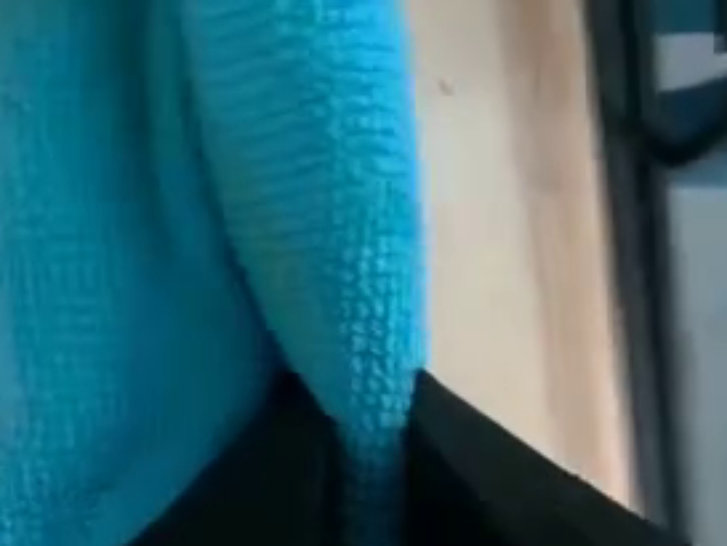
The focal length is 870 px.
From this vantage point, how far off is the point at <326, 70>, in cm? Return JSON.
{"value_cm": 8.6}
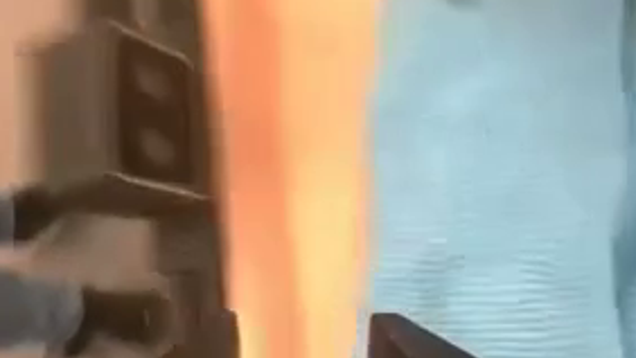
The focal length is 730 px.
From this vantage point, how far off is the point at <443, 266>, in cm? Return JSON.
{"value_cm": 16.9}
